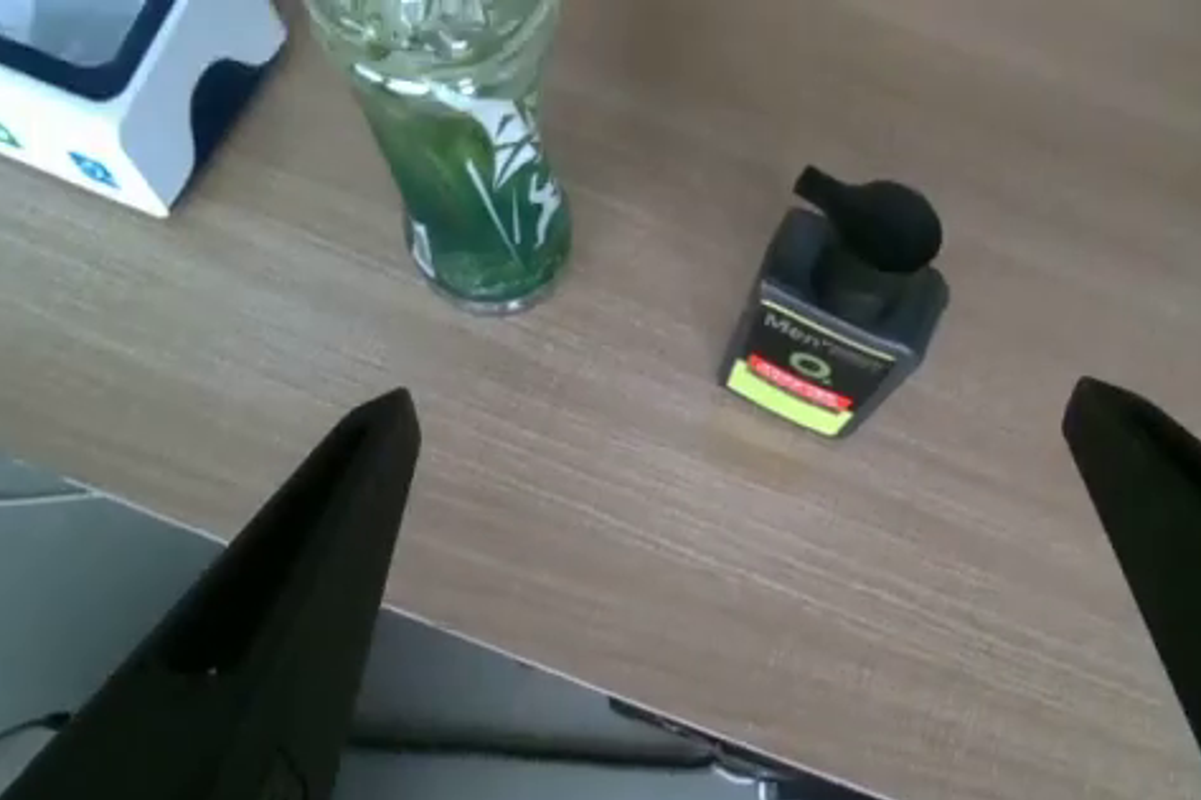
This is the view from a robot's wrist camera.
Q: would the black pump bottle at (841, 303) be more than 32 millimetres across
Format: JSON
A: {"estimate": true}
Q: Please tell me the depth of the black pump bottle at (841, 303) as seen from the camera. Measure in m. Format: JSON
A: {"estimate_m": 0.298}
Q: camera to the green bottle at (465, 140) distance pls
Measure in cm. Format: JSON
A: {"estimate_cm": 26.5}
